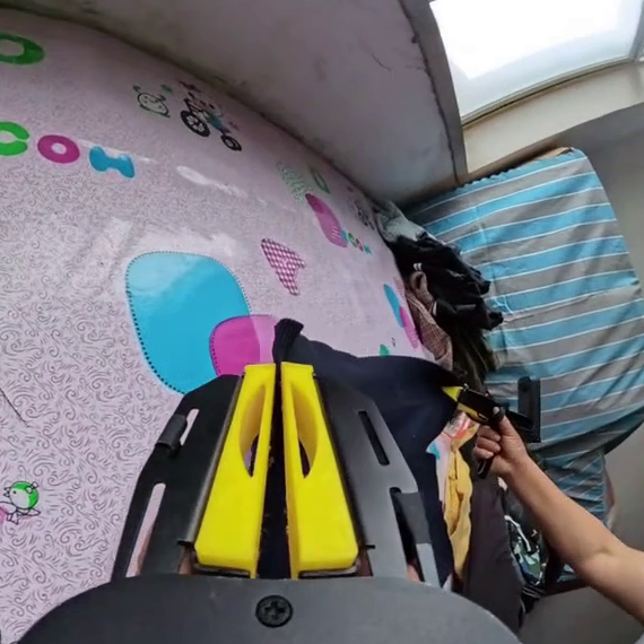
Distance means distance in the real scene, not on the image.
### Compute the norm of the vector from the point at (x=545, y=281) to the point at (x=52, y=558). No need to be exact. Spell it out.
seventy-six inches

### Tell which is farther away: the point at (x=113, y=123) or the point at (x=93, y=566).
the point at (x=113, y=123)

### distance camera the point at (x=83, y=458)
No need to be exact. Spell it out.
six inches

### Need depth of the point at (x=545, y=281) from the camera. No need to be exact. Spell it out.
fifty-seven inches

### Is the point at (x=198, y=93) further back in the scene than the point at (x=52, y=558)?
yes

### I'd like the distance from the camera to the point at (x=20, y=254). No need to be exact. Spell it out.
seven inches

